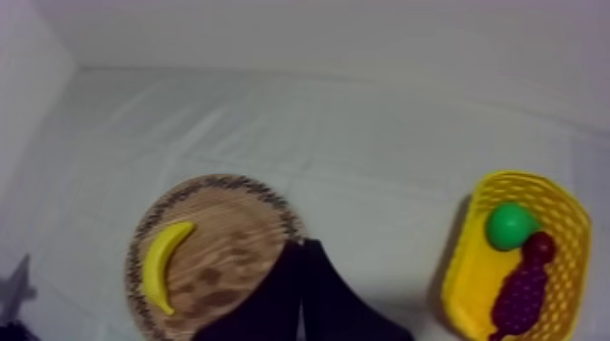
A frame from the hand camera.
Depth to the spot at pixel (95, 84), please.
0.762m
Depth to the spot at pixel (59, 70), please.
0.761m
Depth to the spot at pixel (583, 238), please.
0.359m
